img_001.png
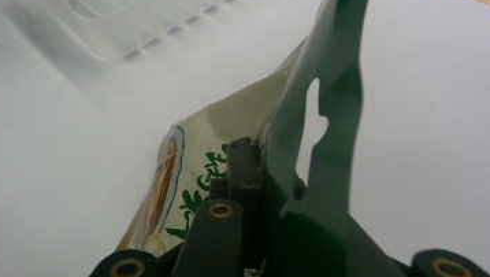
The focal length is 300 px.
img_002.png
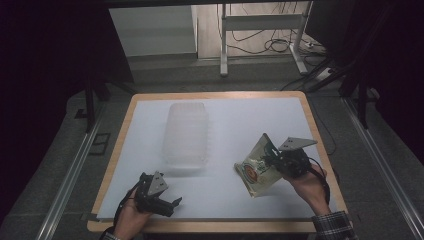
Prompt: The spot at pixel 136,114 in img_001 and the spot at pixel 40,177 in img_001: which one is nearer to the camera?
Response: The spot at pixel 40,177 in img_001

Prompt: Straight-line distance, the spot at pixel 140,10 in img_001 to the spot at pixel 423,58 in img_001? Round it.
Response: 25 cm

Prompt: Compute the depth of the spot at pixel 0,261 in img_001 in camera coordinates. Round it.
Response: 17 cm

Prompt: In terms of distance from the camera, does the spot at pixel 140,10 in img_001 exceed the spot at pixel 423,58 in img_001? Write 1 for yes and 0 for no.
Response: 0

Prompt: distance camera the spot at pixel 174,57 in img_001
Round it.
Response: 27 cm

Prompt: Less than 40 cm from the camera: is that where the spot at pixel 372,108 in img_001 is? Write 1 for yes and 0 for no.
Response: 1

